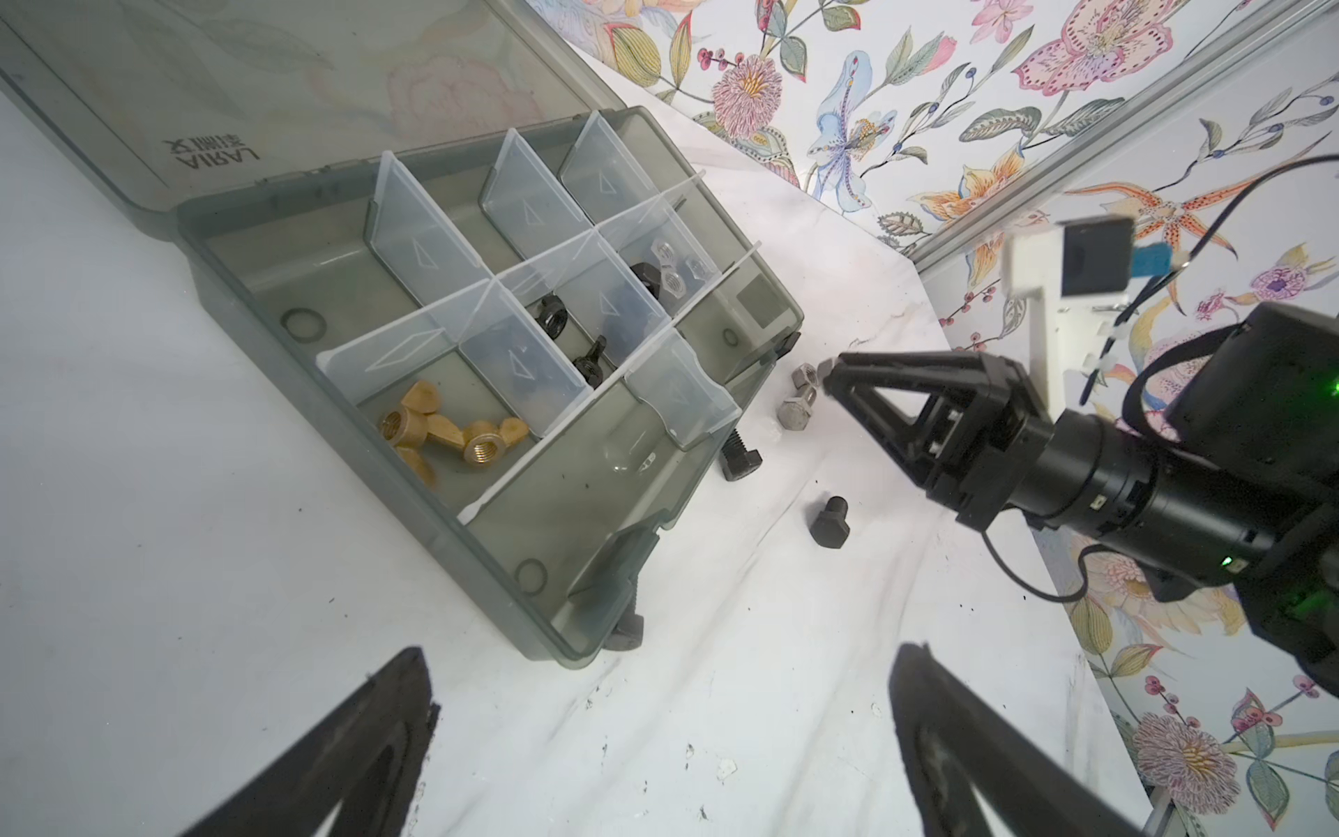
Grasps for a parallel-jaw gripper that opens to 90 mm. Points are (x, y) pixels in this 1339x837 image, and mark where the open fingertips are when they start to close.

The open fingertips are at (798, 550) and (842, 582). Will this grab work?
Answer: No

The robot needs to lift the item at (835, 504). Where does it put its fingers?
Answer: [[795, 497], [851, 558]]

